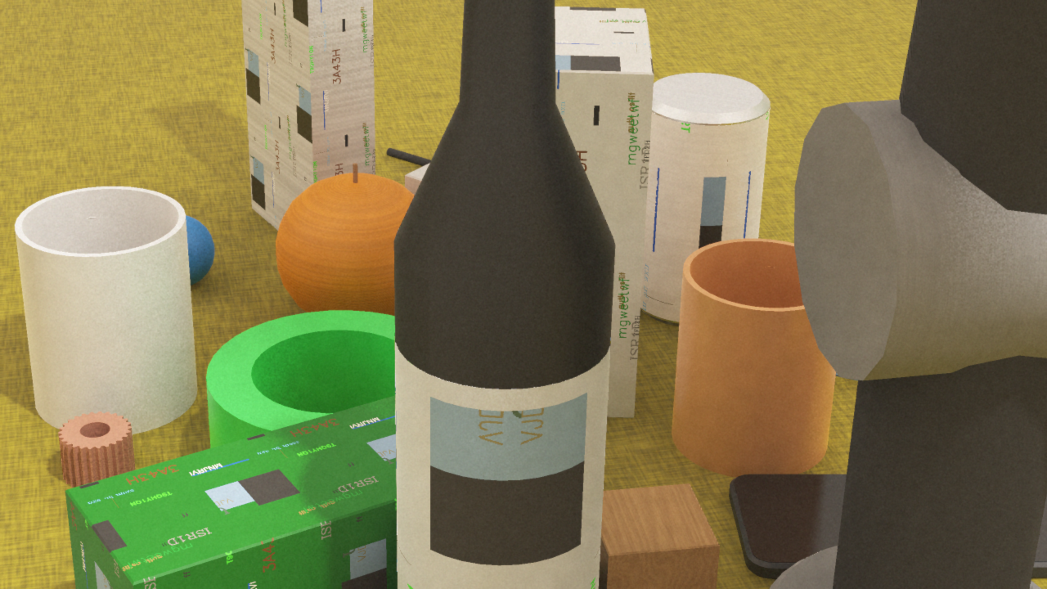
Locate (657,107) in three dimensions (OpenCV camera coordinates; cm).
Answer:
(6.8, -9.5, 92.4)

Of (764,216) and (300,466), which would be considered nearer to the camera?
(300,466)

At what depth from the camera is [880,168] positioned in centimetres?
56.7

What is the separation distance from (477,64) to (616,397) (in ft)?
1.066

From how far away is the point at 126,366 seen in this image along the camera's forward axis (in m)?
0.845

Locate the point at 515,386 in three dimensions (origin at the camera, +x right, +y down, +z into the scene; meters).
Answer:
(-0.003, 0.031, 0.609)

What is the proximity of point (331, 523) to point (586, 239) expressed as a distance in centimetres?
16.3

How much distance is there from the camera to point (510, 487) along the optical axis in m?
0.627

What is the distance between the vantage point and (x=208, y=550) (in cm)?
66.8

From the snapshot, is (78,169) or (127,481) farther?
(78,169)

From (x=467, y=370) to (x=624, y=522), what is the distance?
148mm

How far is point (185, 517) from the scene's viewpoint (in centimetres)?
68.6

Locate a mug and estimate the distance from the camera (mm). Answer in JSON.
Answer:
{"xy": [108, 305], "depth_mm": 828}

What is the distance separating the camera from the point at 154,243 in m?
0.829

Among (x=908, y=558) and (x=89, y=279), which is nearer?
(x=908, y=558)

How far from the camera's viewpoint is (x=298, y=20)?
970mm

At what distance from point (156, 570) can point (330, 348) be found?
22.1 centimetres

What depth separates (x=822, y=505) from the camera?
2.644ft
